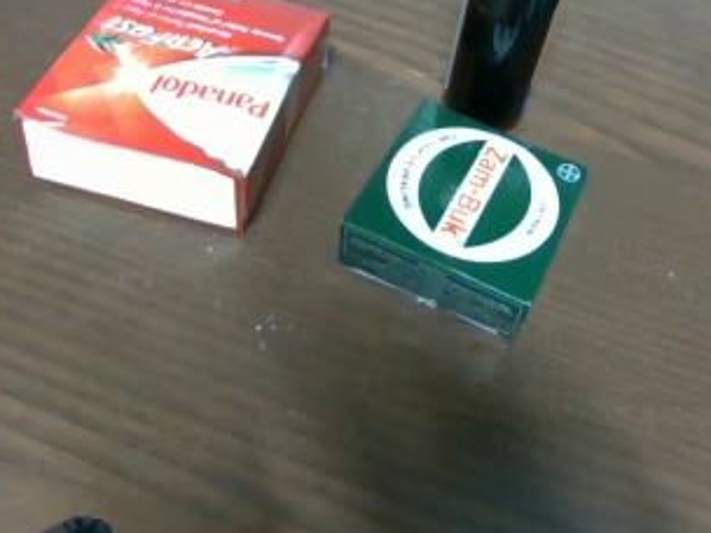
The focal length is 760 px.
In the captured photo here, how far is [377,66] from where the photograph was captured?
12.20 inches

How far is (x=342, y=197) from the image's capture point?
0.267m

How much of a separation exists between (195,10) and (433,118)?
0.090 meters

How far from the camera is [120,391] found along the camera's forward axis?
0.220m

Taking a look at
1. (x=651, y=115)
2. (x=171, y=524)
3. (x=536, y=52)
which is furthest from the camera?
(x=651, y=115)

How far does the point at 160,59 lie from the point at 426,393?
0.452 ft

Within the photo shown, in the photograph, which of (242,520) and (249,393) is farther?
(249,393)

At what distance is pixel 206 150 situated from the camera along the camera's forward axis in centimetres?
23.7

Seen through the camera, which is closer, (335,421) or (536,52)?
(335,421)

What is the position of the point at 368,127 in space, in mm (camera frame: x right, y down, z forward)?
(6, -52, 289)

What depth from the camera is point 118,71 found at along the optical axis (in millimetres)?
253

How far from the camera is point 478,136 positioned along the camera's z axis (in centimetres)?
25.5

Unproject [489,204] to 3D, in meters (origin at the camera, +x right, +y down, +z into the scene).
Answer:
(0.043, -0.020, 0.239)

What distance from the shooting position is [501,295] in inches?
8.73

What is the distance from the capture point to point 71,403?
8.54 inches

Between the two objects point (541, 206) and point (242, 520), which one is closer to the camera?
point (242, 520)

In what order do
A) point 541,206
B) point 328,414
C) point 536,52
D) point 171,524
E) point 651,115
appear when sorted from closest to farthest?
point 171,524, point 328,414, point 541,206, point 536,52, point 651,115

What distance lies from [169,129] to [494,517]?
14.9cm

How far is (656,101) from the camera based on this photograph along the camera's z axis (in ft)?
1.029

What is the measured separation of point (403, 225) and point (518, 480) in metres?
0.082

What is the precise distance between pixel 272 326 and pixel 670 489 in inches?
5.04

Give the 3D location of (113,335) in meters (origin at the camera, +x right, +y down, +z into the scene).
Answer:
(-0.068, 0.020, 0.230)

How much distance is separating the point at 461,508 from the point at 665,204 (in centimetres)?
14.7
